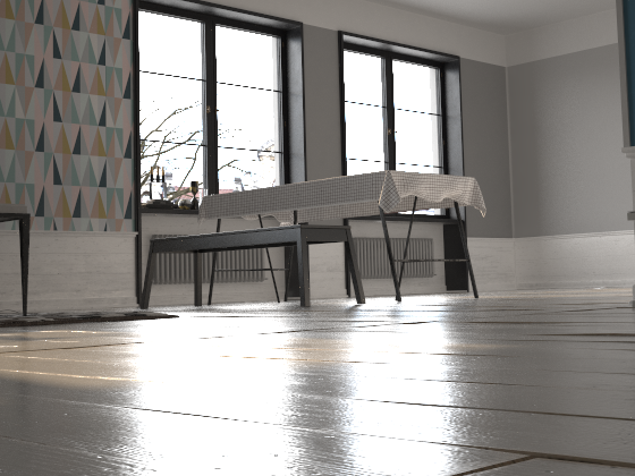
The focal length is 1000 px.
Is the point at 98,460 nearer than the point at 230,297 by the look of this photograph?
Yes

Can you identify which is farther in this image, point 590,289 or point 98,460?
point 590,289

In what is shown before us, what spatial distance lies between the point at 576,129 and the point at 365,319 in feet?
27.3

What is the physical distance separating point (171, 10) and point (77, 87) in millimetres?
1324

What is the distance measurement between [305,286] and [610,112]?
6186mm

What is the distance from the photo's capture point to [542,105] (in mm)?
11254

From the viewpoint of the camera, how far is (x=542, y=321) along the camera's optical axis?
8.32 ft

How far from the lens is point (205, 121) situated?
9004 mm

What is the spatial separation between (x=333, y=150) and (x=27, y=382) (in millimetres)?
8528

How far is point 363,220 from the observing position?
32.8 feet

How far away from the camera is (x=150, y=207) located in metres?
8.36

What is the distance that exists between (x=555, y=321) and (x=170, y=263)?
6.45 meters

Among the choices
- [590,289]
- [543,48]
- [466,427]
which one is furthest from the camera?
[543,48]

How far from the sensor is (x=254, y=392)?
1.05m

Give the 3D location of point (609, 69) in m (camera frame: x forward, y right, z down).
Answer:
(10.59, 3.15, -1.82)

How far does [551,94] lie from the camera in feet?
36.6

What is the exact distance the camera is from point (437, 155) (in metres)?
11.3

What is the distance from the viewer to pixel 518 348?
154 centimetres

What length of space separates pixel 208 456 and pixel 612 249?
10402 millimetres

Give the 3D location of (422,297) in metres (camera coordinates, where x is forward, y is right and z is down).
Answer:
(7.71, 0.81, 0.46)

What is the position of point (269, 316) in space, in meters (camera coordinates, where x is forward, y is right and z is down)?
(3.82, -0.18, 0.30)

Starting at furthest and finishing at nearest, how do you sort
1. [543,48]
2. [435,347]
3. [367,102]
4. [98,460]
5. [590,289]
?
[367,102]
[543,48]
[590,289]
[435,347]
[98,460]

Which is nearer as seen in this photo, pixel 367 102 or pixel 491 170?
pixel 491 170
